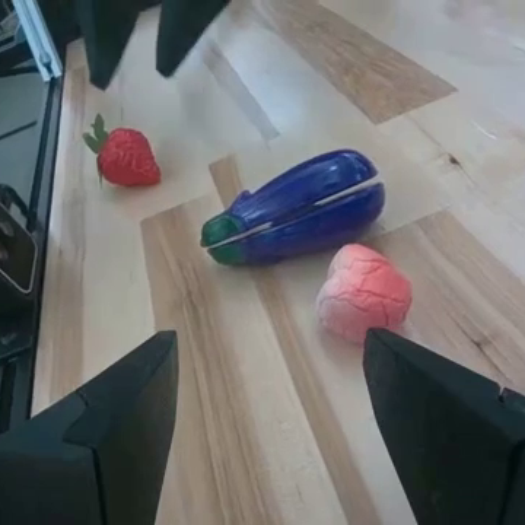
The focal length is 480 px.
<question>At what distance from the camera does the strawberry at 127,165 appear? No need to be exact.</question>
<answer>Looks like 0.26 m.</answer>
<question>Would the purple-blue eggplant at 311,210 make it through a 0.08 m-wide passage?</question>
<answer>yes</answer>
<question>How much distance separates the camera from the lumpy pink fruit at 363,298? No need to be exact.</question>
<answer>The camera is 0.14 m from the lumpy pink fruit at 363,298.</answer>
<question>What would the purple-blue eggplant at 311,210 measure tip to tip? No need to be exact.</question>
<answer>Somewhere around 0.07 m.</answer>
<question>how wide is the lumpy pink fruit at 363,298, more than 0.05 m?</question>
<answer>no</answer>
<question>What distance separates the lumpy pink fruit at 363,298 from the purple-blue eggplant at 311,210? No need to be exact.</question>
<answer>Looks like 0.05 m.</answer>
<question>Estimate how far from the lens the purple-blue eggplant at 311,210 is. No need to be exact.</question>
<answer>0.18 m.</answer>
